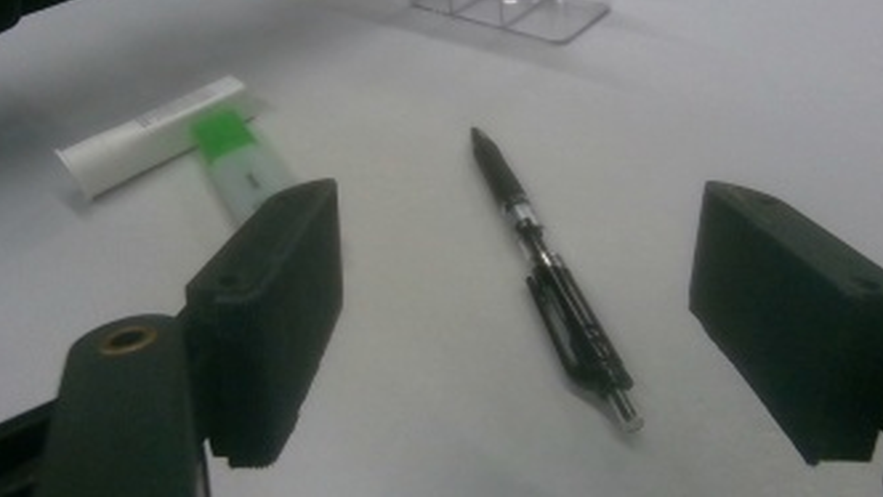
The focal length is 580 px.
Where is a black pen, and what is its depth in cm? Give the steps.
Pixel: (551, 269)
Endpoints: (530, 291), (568, 271)
Size in the image = √((568 − 530)² + (291 − 271)²) = 43 px
True size ≈ 1.4 cm
Depth = focal length × true size / size in the image = 580 × 1.4 / 43 = 18.9 cm
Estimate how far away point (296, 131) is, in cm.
29.2
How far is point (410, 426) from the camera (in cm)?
16.8
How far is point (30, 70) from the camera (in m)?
0.381
